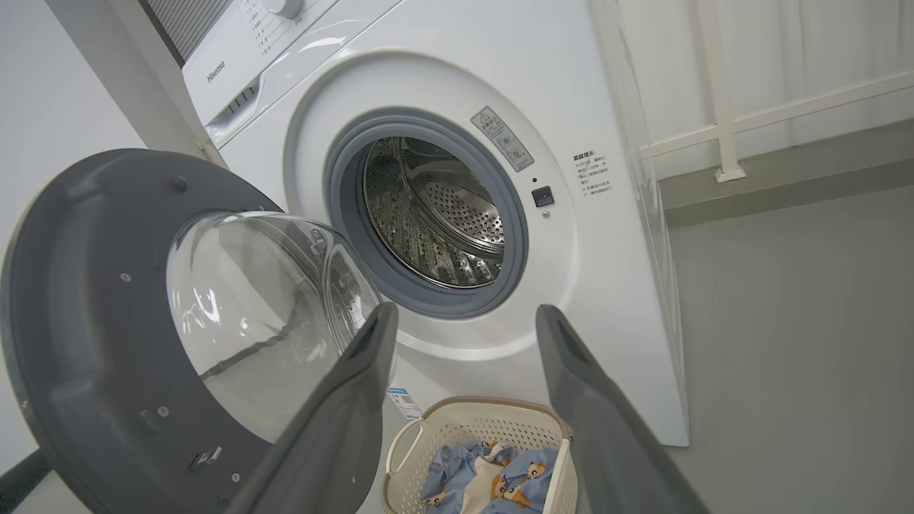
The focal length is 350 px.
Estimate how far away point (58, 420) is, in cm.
18.8
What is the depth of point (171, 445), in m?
0.22
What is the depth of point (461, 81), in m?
0.36
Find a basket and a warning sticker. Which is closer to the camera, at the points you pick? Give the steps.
Basket: pixel (465, 420), depth ≈ 65.4 cm
Warning sticker: pixel (487, 120), depth ≈ 37.9 cm
Depths: 37.9 < 65.4
Closer to the camera: warning sticker
